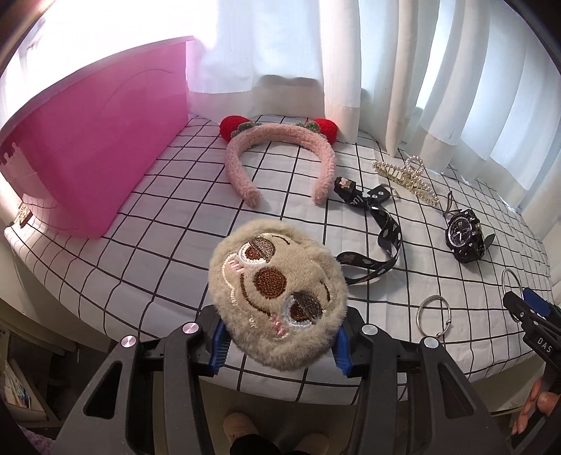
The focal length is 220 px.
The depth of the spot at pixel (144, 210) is 23 centimetres.
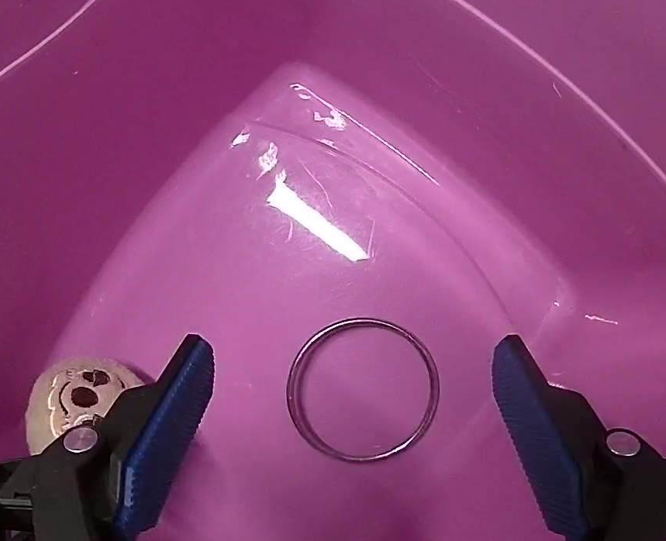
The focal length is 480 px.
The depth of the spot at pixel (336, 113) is 23 centimetres.
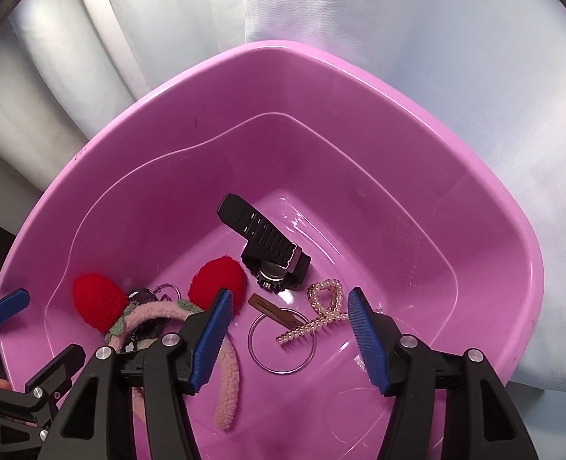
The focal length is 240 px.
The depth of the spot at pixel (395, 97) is 10 centimetres.
